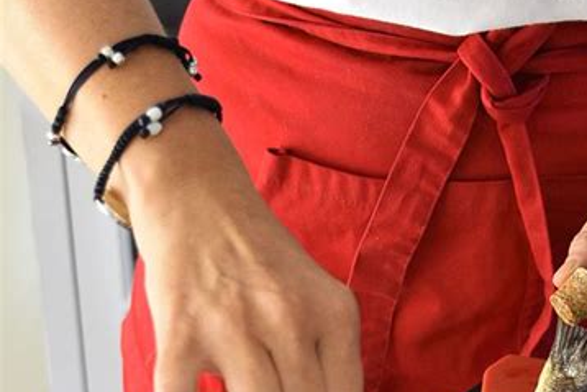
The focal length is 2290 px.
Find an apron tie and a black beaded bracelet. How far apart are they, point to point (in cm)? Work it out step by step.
Apron tie: pixel (433, 177), depth ~ 142.2 cm
Black beaded bracelet: pixel (115, 61), depth ~ 114.0 cm
Gap across the image ~ 16.5 cm
Depth gap = 142.2 - 114.0 = 28.2 cm
Total distance = sqrt(gap across the image**2 + depth gap**2) = sqrt(16.5**2 + 28.2**2) = 32.7 cm
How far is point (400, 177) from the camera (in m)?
1.42
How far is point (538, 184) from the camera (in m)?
1.42
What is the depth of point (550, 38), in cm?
140.3
